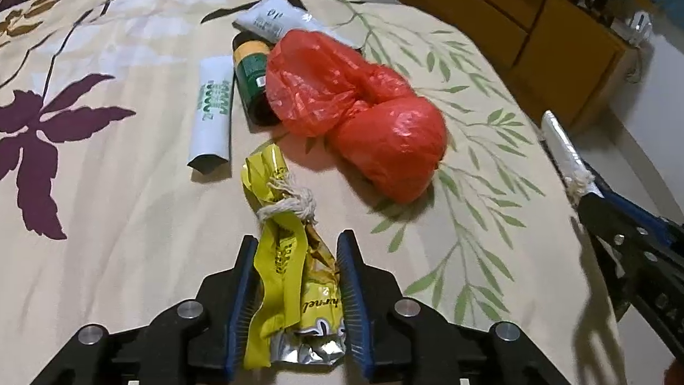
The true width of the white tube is 1.9 cm.
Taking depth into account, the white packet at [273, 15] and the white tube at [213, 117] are 9.4 cm apart.
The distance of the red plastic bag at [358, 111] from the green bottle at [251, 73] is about 6.1 cm.
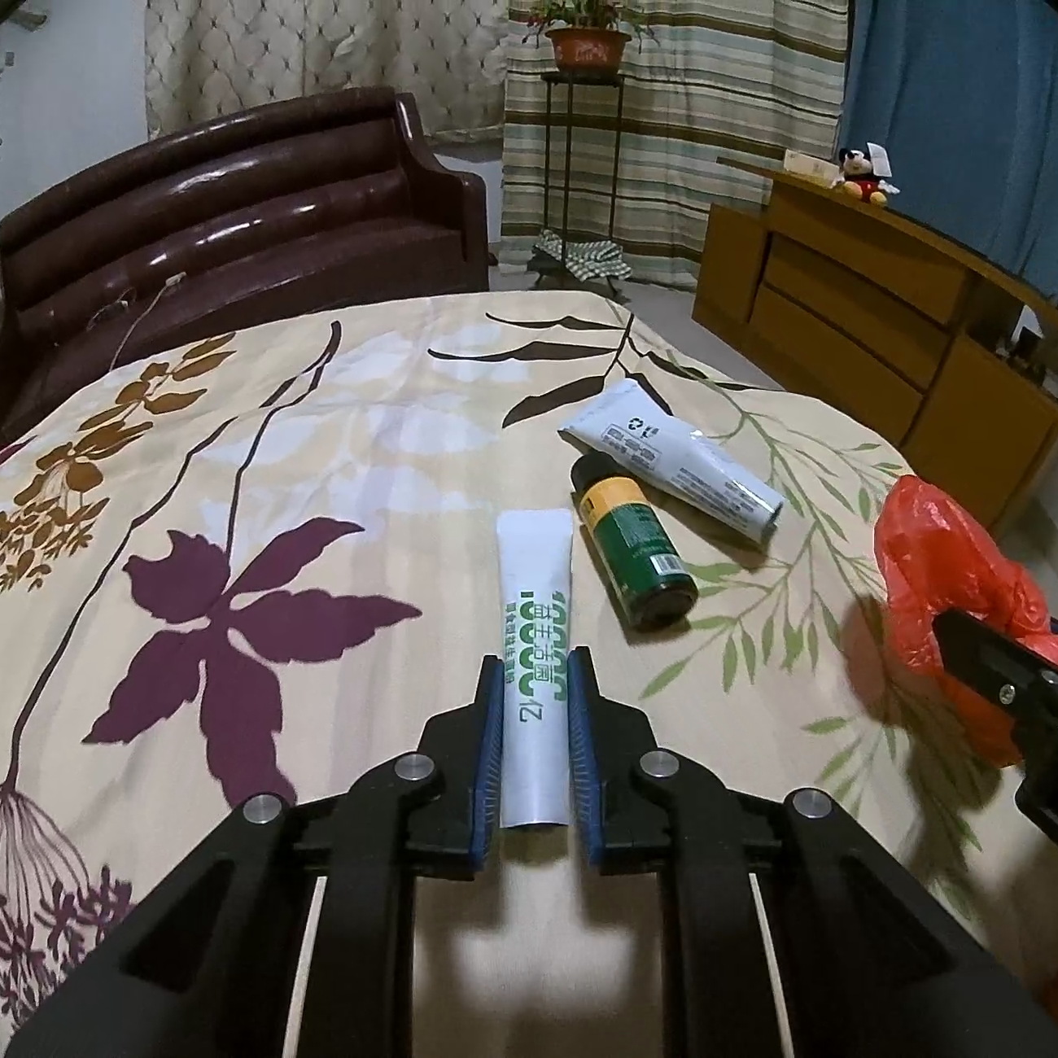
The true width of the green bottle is 2.4 cm.
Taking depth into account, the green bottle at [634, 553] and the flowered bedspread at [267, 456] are 17.0 cm apart.
